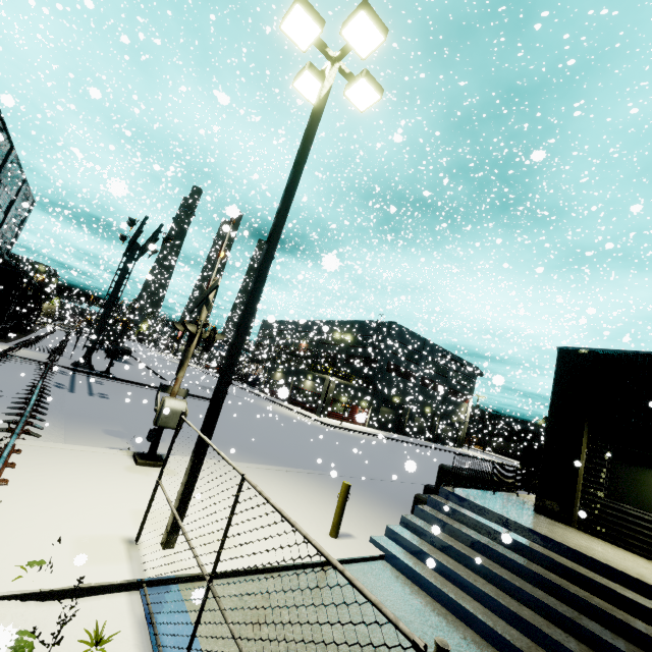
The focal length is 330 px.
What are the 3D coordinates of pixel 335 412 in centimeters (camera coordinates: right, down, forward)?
(119, 1060, 4012)

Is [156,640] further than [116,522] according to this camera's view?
No

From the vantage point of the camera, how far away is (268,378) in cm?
5122

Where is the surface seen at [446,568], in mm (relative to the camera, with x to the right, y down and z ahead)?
(2459, 4949, 6641)

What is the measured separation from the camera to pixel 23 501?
206 inches

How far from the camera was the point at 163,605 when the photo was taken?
13.6ft

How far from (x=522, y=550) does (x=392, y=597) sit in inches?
128

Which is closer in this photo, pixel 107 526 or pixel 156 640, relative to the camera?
pixel 156 640

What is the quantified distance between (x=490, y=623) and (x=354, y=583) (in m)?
5.51

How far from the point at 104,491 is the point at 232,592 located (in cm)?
338

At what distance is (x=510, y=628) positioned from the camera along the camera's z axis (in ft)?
18.2

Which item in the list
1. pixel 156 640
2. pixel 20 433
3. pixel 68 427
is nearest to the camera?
pixel 156 640

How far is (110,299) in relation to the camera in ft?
72.0

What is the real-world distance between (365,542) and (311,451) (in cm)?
1033

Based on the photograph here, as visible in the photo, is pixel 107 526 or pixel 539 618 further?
pixel 539 618

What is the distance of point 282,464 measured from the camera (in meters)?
13.3

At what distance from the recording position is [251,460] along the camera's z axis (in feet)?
40.7

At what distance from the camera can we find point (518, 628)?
552 cm

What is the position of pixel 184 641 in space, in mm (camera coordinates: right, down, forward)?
(-1619, 3618, 3740)

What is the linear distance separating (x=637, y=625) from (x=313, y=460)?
38.5 feet

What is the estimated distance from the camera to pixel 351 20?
19.9 ft

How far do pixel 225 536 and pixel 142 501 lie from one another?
4213 mm

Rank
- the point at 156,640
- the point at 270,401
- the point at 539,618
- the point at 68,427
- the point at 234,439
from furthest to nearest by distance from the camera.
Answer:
the point at 270,401, the point at 234,439, the point at 68,427, the point at 539,618, the point at 156,640
